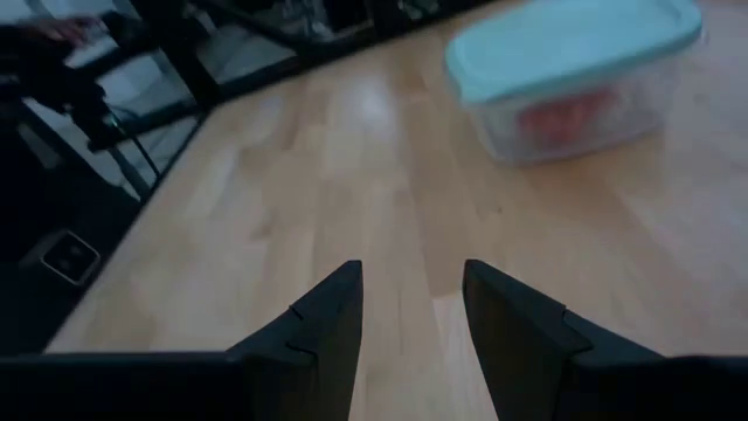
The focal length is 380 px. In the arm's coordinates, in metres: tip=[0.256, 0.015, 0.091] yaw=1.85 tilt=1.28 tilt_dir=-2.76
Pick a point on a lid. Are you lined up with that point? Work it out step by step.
Lid: pixel (556, 45)
Going straight down, the gripper lands: below the image
Offset right in the image ≈ 0.110 m
Offset up in the image ≈ 0.199 m
Image right, in the arm's axes = (cos(yaw), sin(yaw)) = (cos(1.85), sin(1.85)) = (-0.276, 0.961)
Image up, in the arm's axes = (-sin(yaw), cos(yaw)) = (-0.961, -0.276)
Move = offset right · image right + offset up · image up = 0.110 · (-0.276, 0.961) + 0.199 · (-0.961, -0.276) = (-0.222, 0.051) m
Target = tip + move = (0.256, 0.015) + (-0.222, 0.051) = (0.034, 0.066) m
Distance to move = √((-0.222)² + 0.051²) = 0.228 m
Lined up (within 0.02 m)? 0.228 ≥ 0.02, so no
